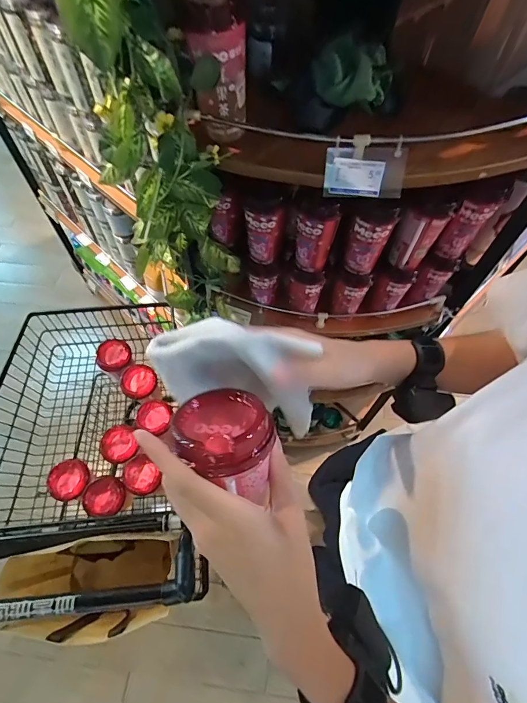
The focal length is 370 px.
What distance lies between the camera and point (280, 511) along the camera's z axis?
273 mm

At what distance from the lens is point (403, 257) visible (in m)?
0.681

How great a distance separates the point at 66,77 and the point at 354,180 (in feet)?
2.077

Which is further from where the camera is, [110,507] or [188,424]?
[110,507]

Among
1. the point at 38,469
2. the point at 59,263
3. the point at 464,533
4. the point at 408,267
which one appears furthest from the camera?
the point at 59,263

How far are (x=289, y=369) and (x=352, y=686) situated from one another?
9.21 inches

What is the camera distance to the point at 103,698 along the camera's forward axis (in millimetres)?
1130

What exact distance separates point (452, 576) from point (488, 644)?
1.81 inches

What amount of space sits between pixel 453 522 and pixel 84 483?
68.5cm

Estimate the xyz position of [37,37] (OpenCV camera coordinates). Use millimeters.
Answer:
(-440, -603, 737)

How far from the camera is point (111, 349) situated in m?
0.854

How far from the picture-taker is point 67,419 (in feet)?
3.050

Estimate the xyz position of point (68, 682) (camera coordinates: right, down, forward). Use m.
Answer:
(-0.643, 1.092, 1.134)

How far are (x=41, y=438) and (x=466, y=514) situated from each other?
940 mm

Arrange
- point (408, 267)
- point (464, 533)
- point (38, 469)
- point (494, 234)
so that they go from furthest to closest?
point (38, 469) > point (494, 234) > point (408, 267) > point (464, 533)

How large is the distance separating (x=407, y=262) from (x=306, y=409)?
1.470ft

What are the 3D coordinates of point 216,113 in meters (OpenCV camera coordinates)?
(-0.066, -0.320, 0.523)

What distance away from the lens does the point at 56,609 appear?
0.462m

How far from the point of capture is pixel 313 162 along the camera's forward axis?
1.733 ft

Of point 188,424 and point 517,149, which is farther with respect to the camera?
point 517,149

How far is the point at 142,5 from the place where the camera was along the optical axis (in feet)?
1.341

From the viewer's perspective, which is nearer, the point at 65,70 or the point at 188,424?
the point at 188,424

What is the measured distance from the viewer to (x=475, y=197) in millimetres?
591
